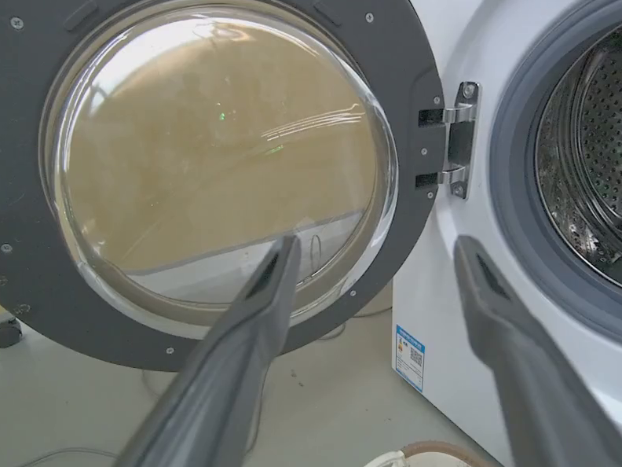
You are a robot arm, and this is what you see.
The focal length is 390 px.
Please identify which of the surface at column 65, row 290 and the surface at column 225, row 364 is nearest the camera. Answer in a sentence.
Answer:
Comparing the surface at column 65, row 290 and the surface at column 225, row 364, the smaller distance from the camera belongs to the surface at column 225, row 364.
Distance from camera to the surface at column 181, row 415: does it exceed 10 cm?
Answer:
no
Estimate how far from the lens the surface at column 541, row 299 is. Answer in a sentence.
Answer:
The distance from the camera to the surface at column 541, row 299 is 41.7 cm.
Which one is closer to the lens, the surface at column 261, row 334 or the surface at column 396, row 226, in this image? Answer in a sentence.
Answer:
Measured from the camera, the closer of the surface at column 261, row 334 and the surface at column 396, row 226 is the surface at column 261, row 334.
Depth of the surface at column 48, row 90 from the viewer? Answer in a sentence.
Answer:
The distance between the lens and the surface at column 48, row 90 is 31.2 cm.
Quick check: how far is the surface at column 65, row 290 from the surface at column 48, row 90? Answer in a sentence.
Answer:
The segment joining the surface at column 65, row 290 and the surface at column 48, row 90 has a length of 17.3 cm.
